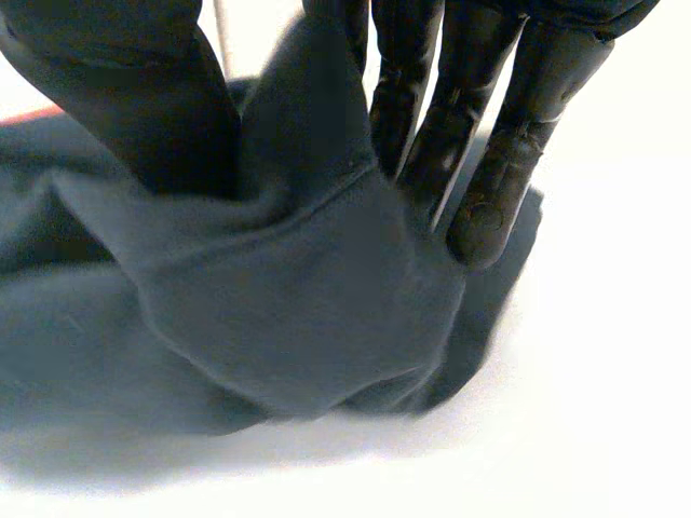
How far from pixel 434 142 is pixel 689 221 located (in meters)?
0.272

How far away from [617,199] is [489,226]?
0.296 meters

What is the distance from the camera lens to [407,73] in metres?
0.127

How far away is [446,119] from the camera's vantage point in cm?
12.2

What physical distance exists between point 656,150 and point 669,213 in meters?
0.197

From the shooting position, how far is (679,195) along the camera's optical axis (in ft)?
1.128

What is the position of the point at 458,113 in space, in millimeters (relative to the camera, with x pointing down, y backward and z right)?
(-41, -122, 34)

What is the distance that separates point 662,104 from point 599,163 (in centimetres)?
8.5

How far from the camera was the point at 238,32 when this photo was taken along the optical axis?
0.795m

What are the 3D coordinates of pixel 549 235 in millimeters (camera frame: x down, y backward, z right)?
(-13, -275, 135)

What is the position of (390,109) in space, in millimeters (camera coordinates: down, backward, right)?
(-44, -129, 15)

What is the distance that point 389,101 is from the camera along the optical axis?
0.129 metres

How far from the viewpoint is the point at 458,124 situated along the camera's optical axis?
0.122m

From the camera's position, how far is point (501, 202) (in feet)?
0.369

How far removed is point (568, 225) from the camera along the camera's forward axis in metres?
0.290

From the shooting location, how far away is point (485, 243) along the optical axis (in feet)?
0.367
